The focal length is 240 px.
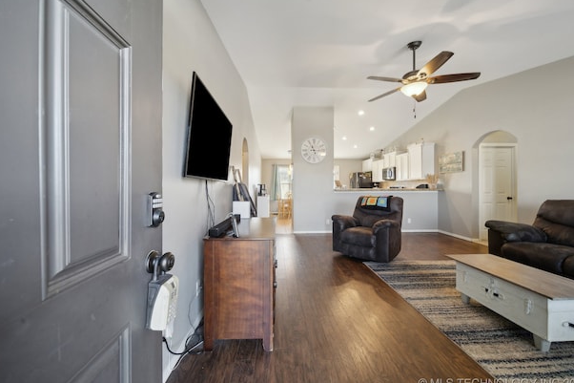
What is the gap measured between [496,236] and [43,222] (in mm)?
4248

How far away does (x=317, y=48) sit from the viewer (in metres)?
2.97

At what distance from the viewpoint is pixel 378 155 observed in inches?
321

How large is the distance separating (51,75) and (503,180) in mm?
6543

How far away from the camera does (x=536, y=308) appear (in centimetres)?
161

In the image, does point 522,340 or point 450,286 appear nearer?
point 522,340

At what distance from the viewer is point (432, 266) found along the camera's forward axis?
3215 millimetres

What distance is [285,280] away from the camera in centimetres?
280

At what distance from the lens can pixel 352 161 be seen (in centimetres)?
980

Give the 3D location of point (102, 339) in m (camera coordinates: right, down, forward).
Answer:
(-0.36, 0.29, 0.47)

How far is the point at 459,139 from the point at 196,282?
5.64 meters

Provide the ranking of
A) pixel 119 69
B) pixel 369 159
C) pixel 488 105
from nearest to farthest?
1. pixel 119 69
2. pixel 488 105
3. pixel 369 159

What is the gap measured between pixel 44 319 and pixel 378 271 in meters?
3.20

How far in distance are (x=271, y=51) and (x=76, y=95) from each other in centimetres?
306

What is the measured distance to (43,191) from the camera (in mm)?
357

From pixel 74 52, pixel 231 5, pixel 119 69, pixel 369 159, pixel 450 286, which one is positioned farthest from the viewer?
pixel 369 159

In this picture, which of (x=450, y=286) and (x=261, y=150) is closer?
(x=450, y=286)

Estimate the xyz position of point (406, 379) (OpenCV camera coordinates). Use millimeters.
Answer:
(692, 1087, 1399)

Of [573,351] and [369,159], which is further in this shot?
[369,159]

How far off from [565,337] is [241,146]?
3747mm

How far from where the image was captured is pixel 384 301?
2299mm

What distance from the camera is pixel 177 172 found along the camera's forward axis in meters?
1.51

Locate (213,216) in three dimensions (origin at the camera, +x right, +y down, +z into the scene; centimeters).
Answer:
(-68, 23, 222)
